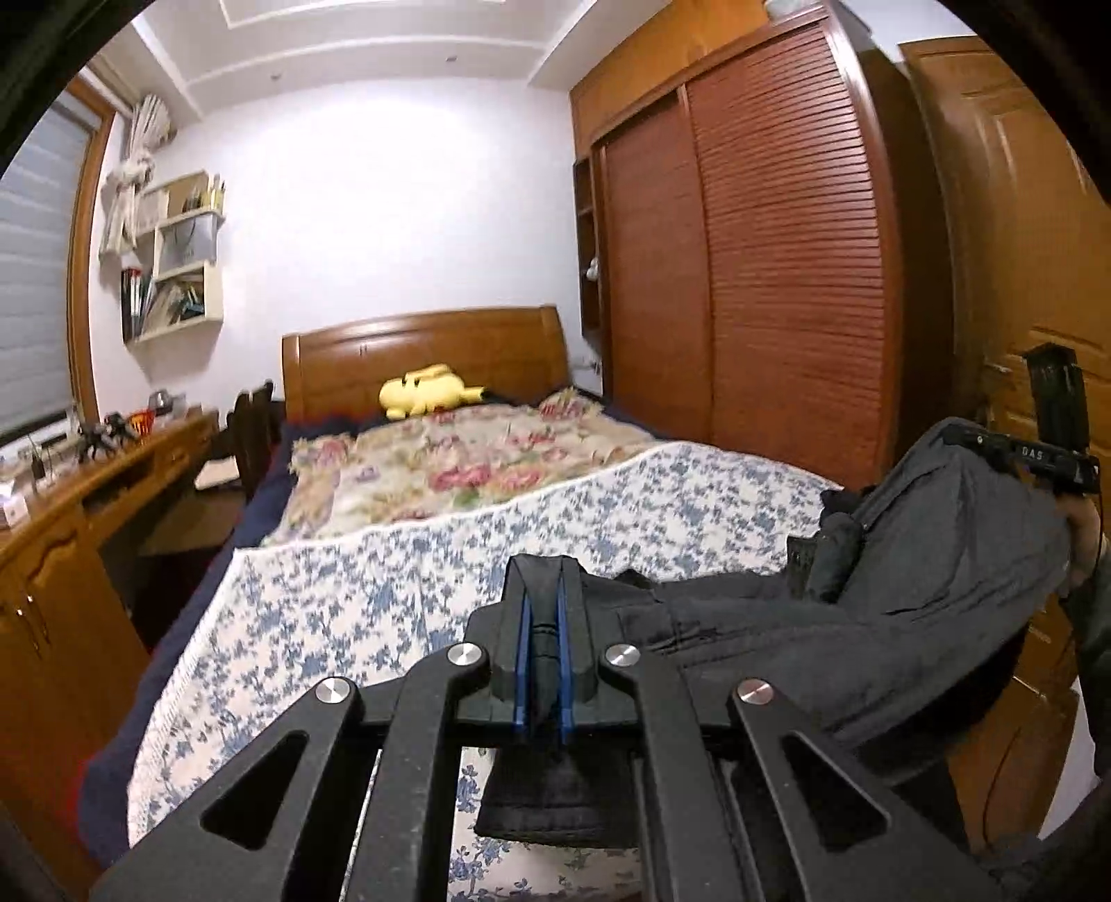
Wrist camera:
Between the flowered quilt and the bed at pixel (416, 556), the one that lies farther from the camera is the flowered quilt.
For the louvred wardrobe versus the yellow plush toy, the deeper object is the yellow plush toy.
